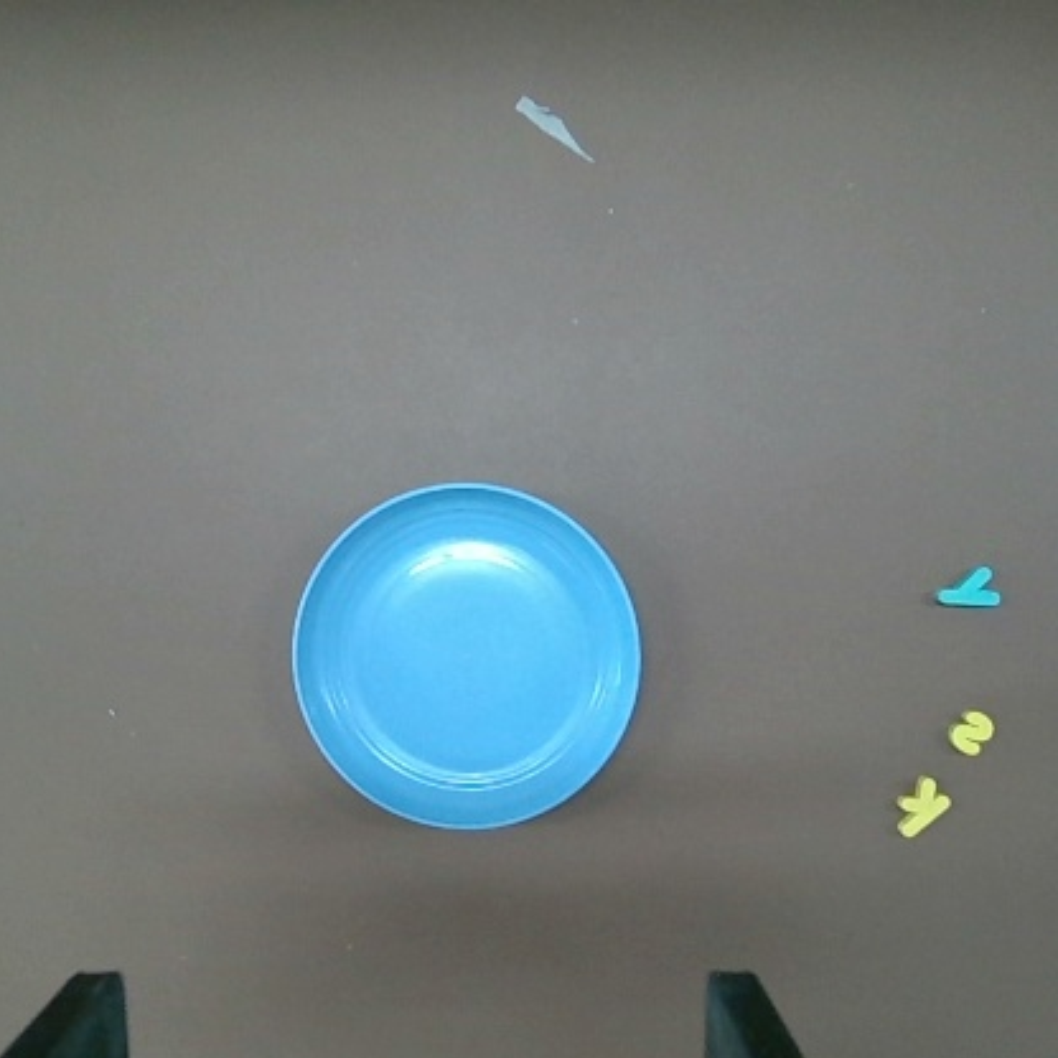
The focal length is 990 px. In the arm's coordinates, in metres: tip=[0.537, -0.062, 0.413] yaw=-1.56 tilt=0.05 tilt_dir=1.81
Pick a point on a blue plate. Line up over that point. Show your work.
Blue plate: at (464, 637)
Where the gripper would land: (501, 657)
Error right in the picture: about -0.021 m
Error up in the picture: about 0.012 m
Picture right, in the arm's axes = (cos(yaw), sin(yaw)) = (cos(-1.56), sin(-1.56)) = (0.011, -1.000)
Picture up, in the arm's axes = (-sin(yaw), cos(yaw)) = (1.000, 0.011)
Move = error right * picture right + error up * picture up = -0.021 * (0.011, -1.000) + 0.012 * (1.000, 0.011) = (0.012, 0.021) m
Target = tip + move = (0.537, -0.062) + (0.012, 0.021) = (0.549, -0.041) m
Distance to move = sqrt(0.012^2 + 0.021^2) = 0.024 m
Lined up before the move (within 0.02 m)? 0.024 >= 0.02, so no
